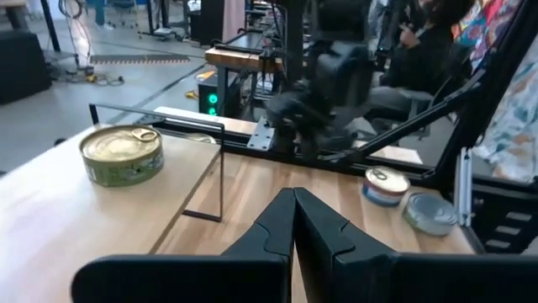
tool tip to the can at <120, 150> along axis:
0.18 metres
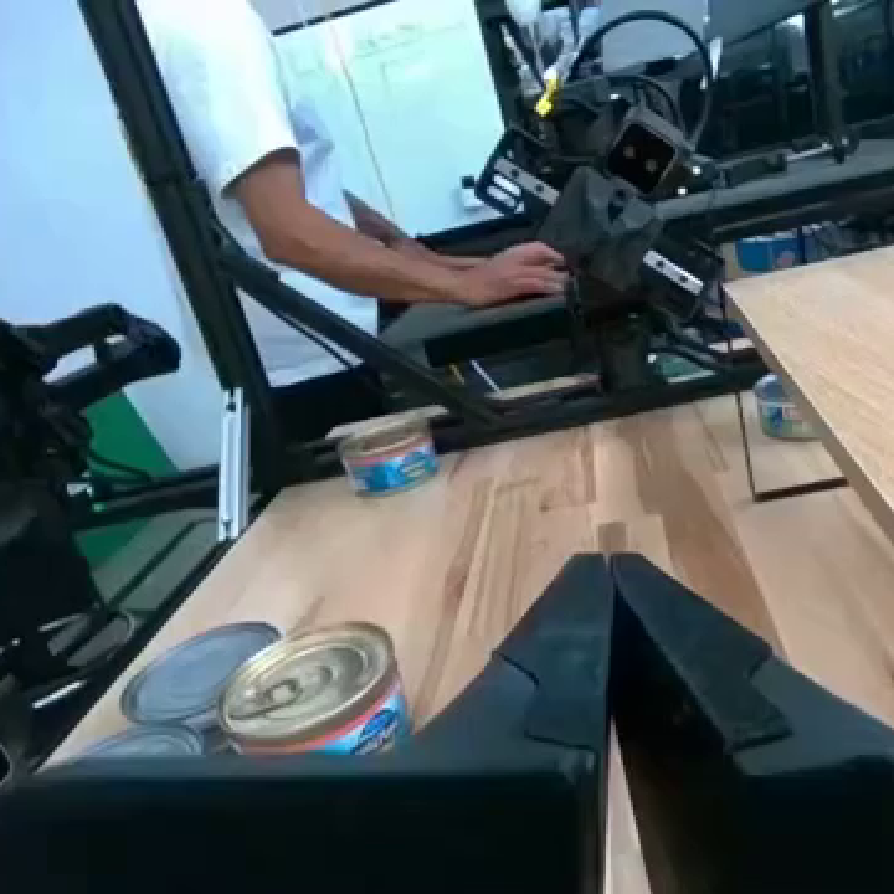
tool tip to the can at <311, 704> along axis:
0.20 metres
